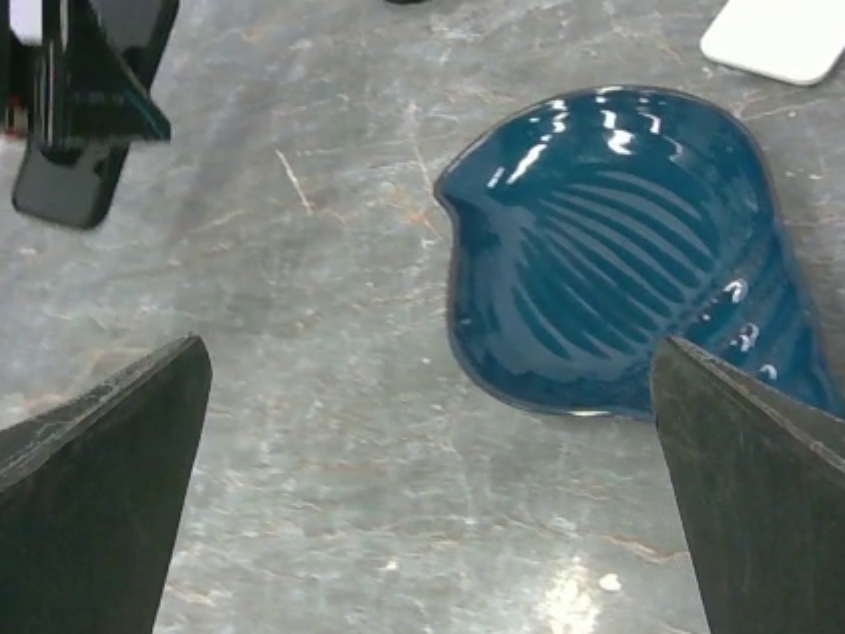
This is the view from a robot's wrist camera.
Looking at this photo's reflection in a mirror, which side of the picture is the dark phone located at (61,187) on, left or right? right
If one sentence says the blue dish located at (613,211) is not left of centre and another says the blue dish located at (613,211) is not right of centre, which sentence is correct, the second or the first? the first
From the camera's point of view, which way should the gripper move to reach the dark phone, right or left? left
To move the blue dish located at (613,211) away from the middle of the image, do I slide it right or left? right
